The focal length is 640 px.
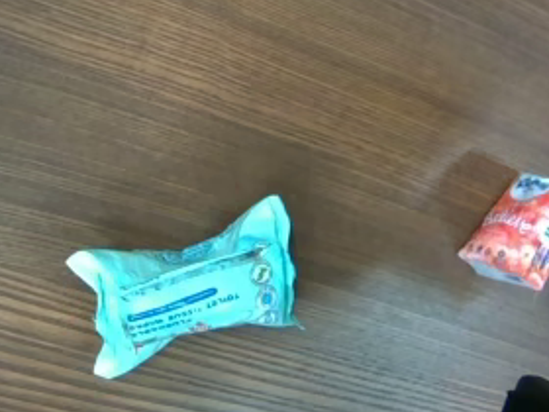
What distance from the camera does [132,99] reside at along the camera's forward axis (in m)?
0.349

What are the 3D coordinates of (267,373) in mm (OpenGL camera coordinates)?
(-5, -105, -407)

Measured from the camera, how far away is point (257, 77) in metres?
0.377

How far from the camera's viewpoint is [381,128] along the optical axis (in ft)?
1.355

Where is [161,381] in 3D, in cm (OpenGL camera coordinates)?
(-6.8, -10.5, -38.0)

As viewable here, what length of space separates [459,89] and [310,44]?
0.110 meters

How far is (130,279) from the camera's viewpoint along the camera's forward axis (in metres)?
0.320

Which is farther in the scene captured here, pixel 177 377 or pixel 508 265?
pixel 508 265

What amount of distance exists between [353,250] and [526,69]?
0.563 feet

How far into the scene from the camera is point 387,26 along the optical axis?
405 millimetres

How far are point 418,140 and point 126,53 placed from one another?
196mm

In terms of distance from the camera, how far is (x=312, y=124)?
1.294 feet

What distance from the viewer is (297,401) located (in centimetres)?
41.8

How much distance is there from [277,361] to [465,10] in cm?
25.5

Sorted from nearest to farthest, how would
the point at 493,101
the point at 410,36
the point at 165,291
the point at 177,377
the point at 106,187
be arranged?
the point at 165,291
the point at 106,187
the point at 177,377
the point at 410,36
the point at 493,101

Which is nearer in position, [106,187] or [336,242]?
[106,187]

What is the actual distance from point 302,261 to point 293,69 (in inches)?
4.66

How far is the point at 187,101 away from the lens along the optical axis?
362mm

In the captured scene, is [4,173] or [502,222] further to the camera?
[502,222]

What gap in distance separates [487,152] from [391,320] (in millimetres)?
130

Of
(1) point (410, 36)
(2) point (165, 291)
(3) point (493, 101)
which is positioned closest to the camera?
(2) point (165, 291)

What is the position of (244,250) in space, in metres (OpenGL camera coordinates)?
(-0.017, -0.023, -0.343)

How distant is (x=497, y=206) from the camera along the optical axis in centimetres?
44.8
